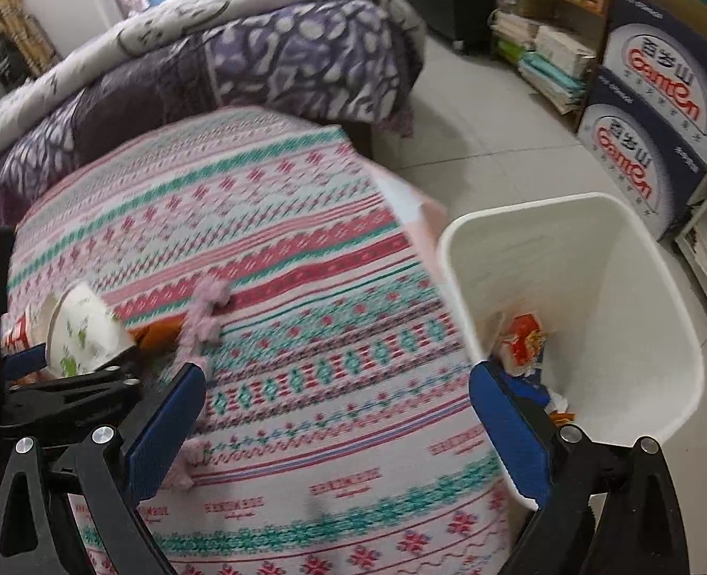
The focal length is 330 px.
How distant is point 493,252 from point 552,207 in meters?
0.069

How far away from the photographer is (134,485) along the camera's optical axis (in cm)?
5.6

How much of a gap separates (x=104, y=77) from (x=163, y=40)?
0.127 metres

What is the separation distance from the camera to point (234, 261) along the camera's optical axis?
0.790 feet

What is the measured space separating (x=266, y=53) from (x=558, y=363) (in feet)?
1.962

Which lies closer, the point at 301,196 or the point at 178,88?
the point at 301,196

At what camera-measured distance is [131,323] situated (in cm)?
22.1

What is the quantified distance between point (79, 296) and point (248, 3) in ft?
1.567

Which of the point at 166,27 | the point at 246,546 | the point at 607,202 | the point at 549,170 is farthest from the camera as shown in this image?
the point at 549,170

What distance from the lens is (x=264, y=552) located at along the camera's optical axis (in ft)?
0.461

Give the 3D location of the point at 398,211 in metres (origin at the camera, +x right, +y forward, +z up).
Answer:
(0.035, 0.246, 0.058)

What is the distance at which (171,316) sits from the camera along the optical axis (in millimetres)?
221

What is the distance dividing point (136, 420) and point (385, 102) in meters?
0.472

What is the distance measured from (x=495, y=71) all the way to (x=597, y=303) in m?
0.963

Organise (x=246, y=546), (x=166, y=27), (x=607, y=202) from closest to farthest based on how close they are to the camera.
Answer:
(x=246, y=546) < (x=607, y=202) < (x=166, y=27)

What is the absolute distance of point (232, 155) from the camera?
308 millimetres

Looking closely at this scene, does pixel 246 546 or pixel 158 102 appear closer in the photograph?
pixel 246 546

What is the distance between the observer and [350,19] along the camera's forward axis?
1.134 feet

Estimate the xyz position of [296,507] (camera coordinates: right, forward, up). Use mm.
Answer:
(-31, 155, -127)

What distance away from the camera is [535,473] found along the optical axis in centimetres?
6.4

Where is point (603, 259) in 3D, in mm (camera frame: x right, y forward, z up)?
(271, 276, 27)

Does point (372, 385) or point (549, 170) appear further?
point (549, 170)

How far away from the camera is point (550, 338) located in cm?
40.6
